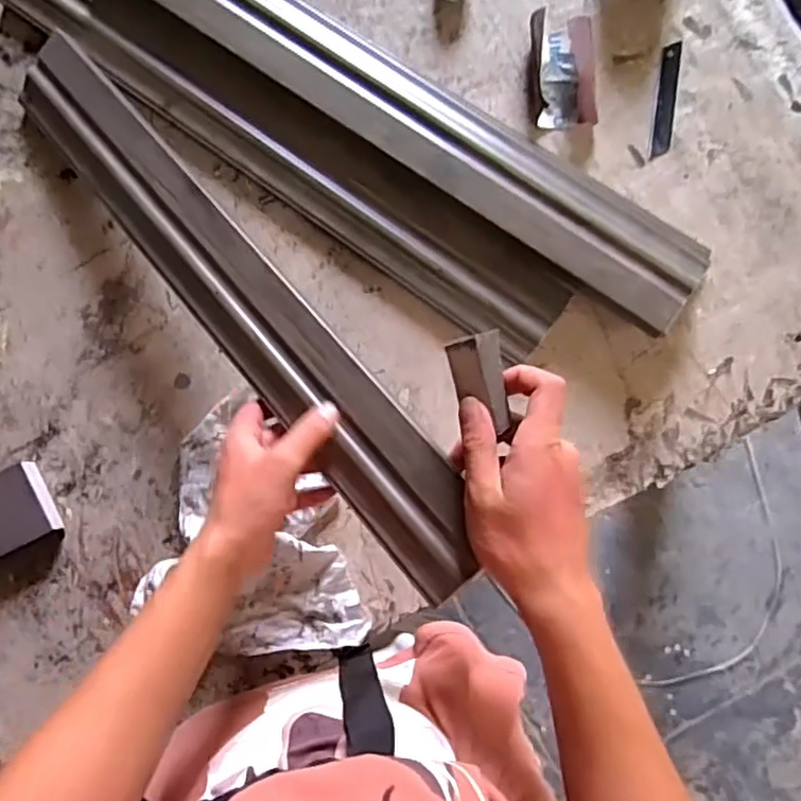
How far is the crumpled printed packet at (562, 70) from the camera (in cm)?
59.2
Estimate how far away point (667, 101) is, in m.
0.600
